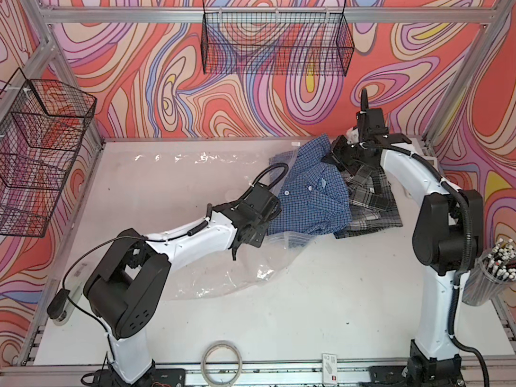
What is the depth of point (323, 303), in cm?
86.5
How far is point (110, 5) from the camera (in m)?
0.910
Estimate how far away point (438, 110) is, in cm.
117.9
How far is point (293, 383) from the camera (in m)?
0.762
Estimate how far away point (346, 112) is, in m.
1.183
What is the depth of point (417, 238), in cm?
61.2
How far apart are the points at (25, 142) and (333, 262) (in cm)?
83.3
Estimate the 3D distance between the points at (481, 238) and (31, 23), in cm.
111.6
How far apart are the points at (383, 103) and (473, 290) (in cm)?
61.8
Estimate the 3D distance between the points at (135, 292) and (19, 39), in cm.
74.6
